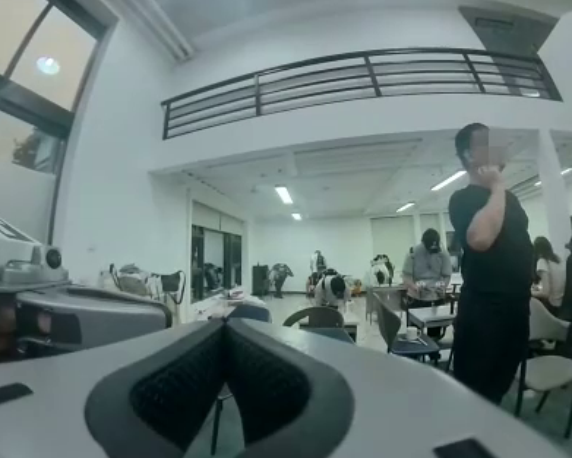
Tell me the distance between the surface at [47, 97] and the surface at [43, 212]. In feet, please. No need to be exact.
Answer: Approximately 5 feet.
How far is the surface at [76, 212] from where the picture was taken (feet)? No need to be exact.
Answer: Approximately 6 feet.
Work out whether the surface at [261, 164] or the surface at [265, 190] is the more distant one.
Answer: The surface at [265, 190].
